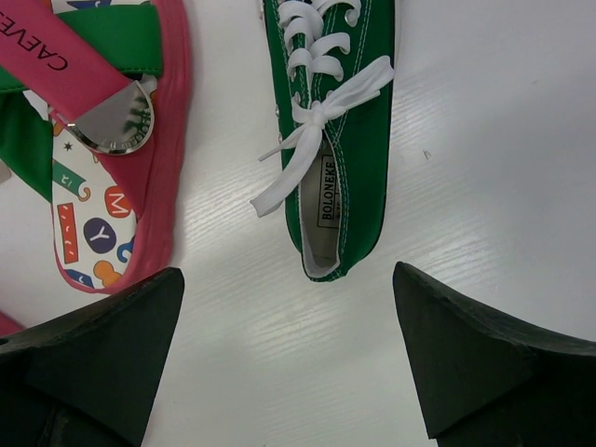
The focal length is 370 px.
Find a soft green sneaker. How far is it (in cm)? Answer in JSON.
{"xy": [331, 47], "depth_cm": 19.5}
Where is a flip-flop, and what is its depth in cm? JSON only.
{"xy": [110, 193], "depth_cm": 25.6}
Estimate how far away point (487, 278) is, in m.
0.27
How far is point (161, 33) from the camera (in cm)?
23.9
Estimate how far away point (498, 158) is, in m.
0.25
